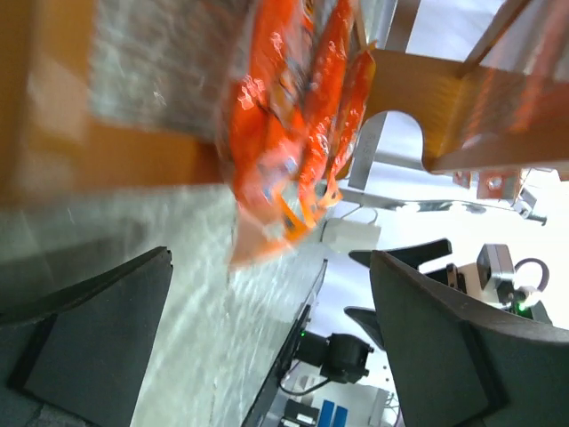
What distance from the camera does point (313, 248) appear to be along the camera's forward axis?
0.676 metres

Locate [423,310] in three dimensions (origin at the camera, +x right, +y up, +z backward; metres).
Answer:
(0.037, -0.025, -0.092)

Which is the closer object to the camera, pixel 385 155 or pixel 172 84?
pixel 172 84

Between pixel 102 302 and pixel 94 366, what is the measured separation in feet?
0.053

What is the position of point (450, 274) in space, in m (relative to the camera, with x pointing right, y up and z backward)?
(0.202, -0.071, -0.418)

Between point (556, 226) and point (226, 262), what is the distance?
0.869 metres

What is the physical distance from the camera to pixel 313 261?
0.726m

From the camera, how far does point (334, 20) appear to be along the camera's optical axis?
0.799 feet

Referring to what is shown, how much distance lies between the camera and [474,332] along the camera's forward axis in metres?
0.069

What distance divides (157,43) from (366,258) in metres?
0.363

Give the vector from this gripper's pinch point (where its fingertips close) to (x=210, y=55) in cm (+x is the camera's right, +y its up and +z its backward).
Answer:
(-2.9, 9.4, -1.7)

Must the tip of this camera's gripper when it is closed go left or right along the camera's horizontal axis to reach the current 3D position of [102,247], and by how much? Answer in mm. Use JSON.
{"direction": "left", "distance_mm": 64}

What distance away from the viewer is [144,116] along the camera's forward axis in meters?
0.135

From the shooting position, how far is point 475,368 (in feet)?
0.220

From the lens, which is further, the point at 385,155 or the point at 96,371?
the point at 385,155

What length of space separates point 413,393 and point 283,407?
0.923m

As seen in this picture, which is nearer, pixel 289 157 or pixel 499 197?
pixel 289 157

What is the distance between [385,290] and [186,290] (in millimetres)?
130

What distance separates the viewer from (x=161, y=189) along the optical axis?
160 mm

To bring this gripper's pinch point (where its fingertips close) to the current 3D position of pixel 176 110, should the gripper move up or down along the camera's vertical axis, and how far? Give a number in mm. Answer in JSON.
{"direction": "up", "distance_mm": 64}

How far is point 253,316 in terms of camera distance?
383mm

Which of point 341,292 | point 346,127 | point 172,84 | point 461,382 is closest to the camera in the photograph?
point 461,382

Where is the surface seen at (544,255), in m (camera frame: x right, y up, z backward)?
(0.628, -0.096, -0.827)

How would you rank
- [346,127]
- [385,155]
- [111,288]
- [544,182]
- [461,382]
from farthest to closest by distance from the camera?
[385,155] > [544,182] > [346,127] > [111,288] > [461,382]

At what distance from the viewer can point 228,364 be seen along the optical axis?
34.3cm

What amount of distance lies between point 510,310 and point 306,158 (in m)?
0.298

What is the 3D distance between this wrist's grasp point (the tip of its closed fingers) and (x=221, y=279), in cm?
12.5
